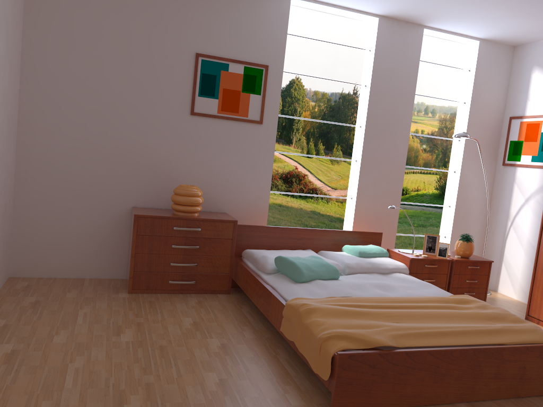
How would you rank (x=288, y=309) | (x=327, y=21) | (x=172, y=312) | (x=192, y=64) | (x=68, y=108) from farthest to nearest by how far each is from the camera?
(x=327, y=21) → (x=192, y=64) → (x=68, y=108) → (x=172, y=312) → (x=288, y=309)

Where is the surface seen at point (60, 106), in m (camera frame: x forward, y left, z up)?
(3.67, 1.65, 0.76)

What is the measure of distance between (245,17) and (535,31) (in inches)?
107

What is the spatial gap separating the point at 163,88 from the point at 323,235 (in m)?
1.88

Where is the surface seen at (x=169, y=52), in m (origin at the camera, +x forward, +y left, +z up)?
(3.88, 0.84, 1.25)

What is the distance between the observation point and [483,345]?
2509mm

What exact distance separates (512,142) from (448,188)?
783 mm

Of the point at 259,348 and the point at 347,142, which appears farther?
the point at 347,142

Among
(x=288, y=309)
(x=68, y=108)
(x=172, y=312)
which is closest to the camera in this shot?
(x=288, y=309)

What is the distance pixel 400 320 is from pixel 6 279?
2912 millimetres

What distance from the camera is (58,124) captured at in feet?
12.1

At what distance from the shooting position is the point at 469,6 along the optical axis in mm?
3963

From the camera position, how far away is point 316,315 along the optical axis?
258 cm

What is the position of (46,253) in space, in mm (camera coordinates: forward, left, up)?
(3774, 1807, -398)

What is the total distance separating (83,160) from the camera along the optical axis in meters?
3.77

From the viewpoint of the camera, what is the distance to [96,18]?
367cm

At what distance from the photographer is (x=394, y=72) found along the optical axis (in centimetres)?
456

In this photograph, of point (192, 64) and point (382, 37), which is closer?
point (192, 64)

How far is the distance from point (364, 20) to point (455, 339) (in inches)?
128

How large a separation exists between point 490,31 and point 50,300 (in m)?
4.54

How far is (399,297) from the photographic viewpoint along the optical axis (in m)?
3.06

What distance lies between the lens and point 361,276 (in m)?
3.65
